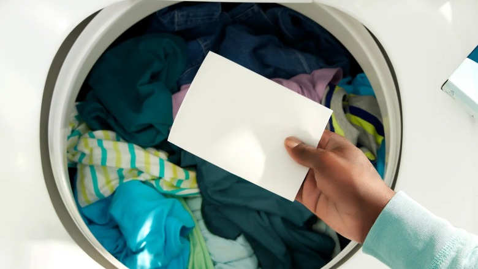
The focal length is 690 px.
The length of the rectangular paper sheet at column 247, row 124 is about fifteen centimetres.
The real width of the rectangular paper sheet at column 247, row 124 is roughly eleven centimetres.
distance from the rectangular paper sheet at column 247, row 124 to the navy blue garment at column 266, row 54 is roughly twenty-two centimetres
